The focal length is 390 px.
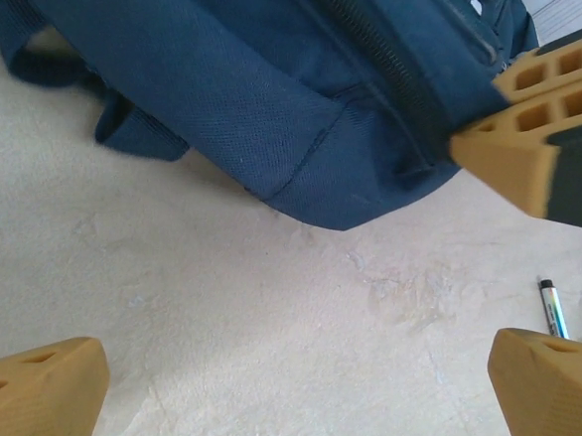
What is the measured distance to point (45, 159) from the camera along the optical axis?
0.508ft

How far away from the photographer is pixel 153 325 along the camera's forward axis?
0.157m

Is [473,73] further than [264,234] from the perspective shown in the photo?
No

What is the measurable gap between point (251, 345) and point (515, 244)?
0.903ft

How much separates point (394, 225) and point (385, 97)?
14.1 centimetres

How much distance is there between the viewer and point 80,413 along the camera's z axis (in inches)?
3.35

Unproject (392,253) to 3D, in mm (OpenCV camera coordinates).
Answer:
(65, 23, 250)

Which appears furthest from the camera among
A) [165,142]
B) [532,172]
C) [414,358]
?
[414,358]

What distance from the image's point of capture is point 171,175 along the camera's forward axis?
0.600 ft

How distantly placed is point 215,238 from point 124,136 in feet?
0.197

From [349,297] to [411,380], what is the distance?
6.1 centimetres

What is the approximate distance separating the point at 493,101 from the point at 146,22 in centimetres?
10.6

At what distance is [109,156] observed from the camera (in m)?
0.170

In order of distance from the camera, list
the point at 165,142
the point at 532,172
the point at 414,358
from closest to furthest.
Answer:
the point at 532,172, the point at 165,142, the point at 414,358

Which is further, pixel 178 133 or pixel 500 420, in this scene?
pixel 500 420

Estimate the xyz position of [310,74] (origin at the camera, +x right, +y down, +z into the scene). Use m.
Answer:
(0.007, -0.048, 0.130)

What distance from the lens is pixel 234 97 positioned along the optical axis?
124 mm

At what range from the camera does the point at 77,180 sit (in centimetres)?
15.9

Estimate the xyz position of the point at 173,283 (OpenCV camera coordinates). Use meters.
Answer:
(-0.050, 0.028, 0.167)

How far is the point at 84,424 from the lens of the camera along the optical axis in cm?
8.7

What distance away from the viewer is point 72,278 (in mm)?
147

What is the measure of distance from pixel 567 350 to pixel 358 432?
14.2 cm
